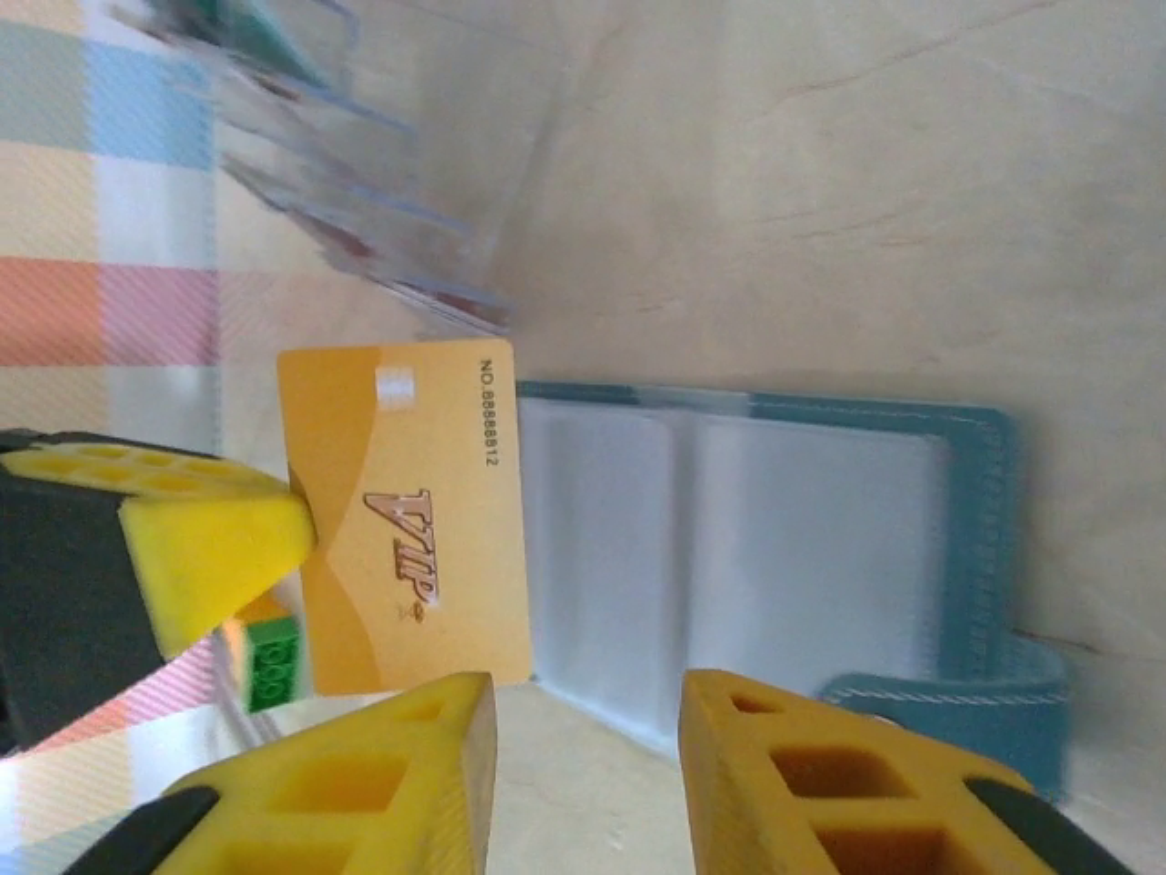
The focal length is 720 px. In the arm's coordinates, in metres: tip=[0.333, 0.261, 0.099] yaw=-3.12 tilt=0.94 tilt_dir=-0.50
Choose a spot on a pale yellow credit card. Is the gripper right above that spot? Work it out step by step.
Pale yellow credit card: pixel (398, 432)
Going straight down, the gripper lands at: (879, 603)
Offset right in the image ≈ -0.080 m
Offset up in the image ≈ 0.035 m
Image right, in the arm's axes = (cos(yaw), sin(yaw)) = (cos(-3.12), sin(-3.12)) = (-1.000, -0.022)
Image up, in the arm's axes = (-sin(yaw), cos(yaw)) = (0.022, -1.000)
Move = offset right · image right + offset up · image up = -0.080 · (-1.000, -0.022) + 0.035 · (0.022, -1.000) = (0.081, -0.033) m
Goal = tip + move = (0.333, 0.261) + (0.081, -0.033) = (0.414, 0.228) m
Length of the move = √(0.081² + (-0.033)²) = 0.087 m
Lined up (within 0.02 m)? 0.087 ≥ 0.02, so no
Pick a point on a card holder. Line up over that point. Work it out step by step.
Card holder: pixel (808, 545)
Going straight down, the gripper lands at: (879, 603)
Offset right in the image ≈ -0.016 m
Offset up in the image ≈ 0.009 m
Image right, in the arm's axes = (cos(yaw), sin(yaw)) = (cos(-3.12), sin(-3.12)) = (-1.000, -0.022)
Image up, in the arm's axes = (-sin(yaw), cos(yaw)) = (0.022, -1.000)
Move = offset right · image right + offset up · image up = -0.016 · (-1.000, -0.022) + 0.009 · (0.022, -1.000) = (0.016, -0.009) m
Goal = tip + move = (0.333, 0.261) + (0.016, -0.009) = (0.349, 0.252) m
Length of the move = √(0.016² + (-0.009)²) = 0.018 m
Lined up before moving (within 0.02 m)? 0.018 < 0.02, so yes
